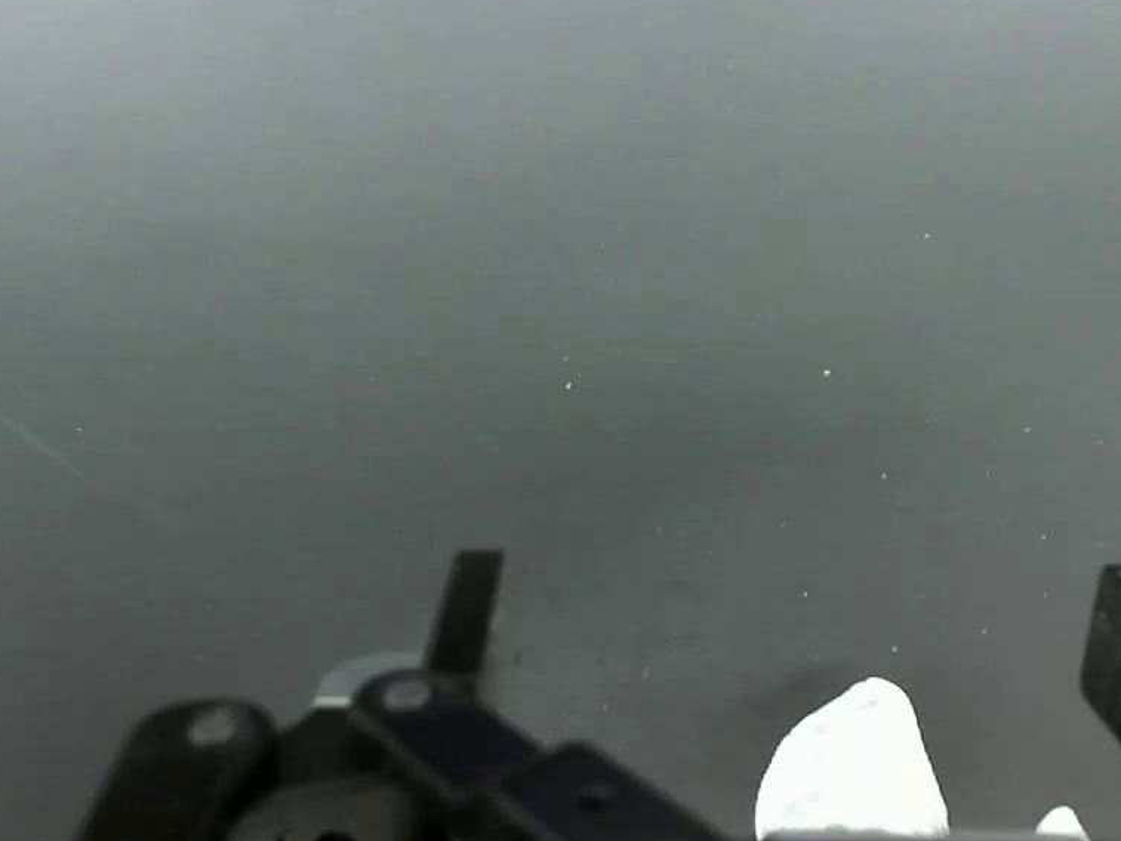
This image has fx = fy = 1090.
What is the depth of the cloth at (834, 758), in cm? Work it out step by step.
True span: about 6.6 cm
Edge pixels: (772, 760), (929, 757)
Apparent span = sqrt((929 - 772)^2 + (760 - 757)^2) = 157 px
Depth = focal length * true span / apparent span = 1090 * 6.6 / 157 = 45.8 cm
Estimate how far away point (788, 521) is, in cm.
53.3
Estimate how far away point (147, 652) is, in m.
0.560
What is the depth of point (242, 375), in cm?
51.1
